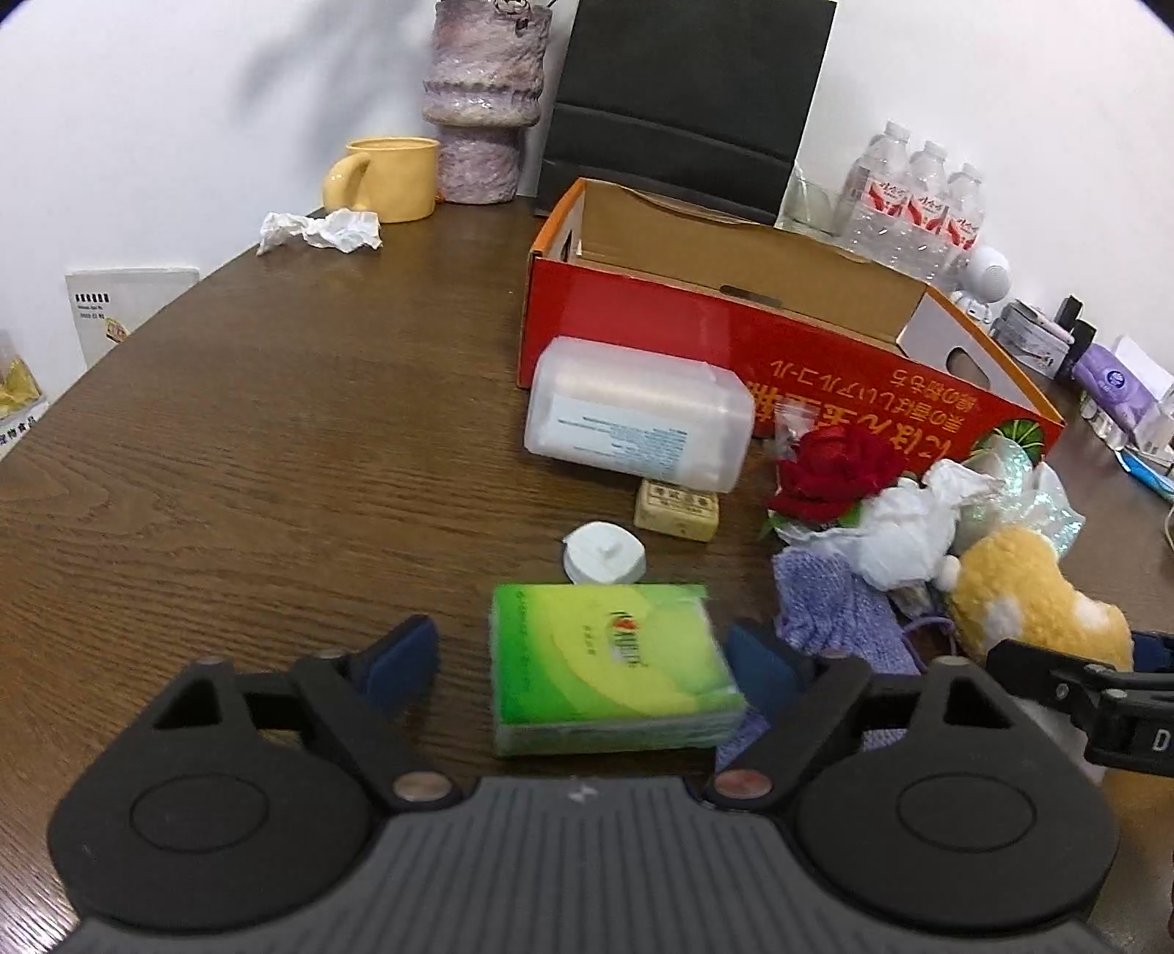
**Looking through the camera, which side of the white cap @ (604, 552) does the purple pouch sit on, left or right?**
right

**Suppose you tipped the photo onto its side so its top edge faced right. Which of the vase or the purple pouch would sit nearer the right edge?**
the vase

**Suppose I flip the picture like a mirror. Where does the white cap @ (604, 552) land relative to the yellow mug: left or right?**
left

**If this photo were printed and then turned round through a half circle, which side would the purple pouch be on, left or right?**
left

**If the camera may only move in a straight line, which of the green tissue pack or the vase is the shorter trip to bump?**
the green tissue pack

